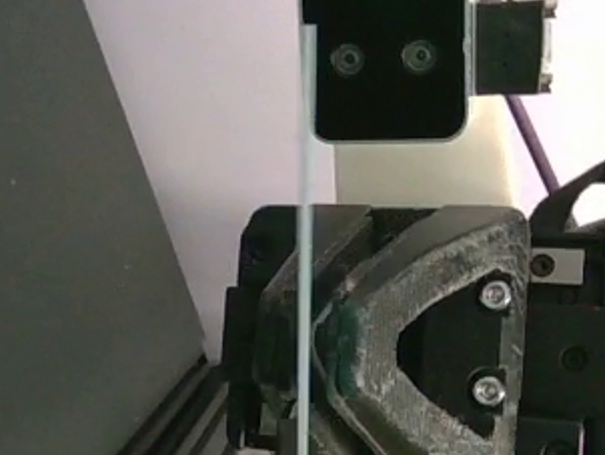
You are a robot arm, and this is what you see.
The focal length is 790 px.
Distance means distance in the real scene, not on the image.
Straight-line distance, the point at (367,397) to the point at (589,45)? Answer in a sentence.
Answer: Measured in 3D, the distance from the point at (367,397) to the point at (589,45) is 64.5 centimeters.
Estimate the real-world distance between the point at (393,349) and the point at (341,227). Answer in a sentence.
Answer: A string stretched from the point at (393,349) to the point at (341,227) would measure 5.4 centimeters.
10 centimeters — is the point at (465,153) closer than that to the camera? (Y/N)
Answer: N
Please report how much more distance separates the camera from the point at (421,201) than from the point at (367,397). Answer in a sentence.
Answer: The additional distance from the camera to the point at (421,201), beyond the point at (367,397), is 9.6 centimeters.
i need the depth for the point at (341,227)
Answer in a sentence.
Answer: The photo places the point at (341,227) at a depth of 17.7 centimeters.
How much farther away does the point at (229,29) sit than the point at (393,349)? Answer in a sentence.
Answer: Relative to the point at (393,349), the point at (229,29) is further back by 61.3 centimeters.
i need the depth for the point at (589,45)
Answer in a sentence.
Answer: From the lens, the point at (589,45) is about 69.2 centimeters away.
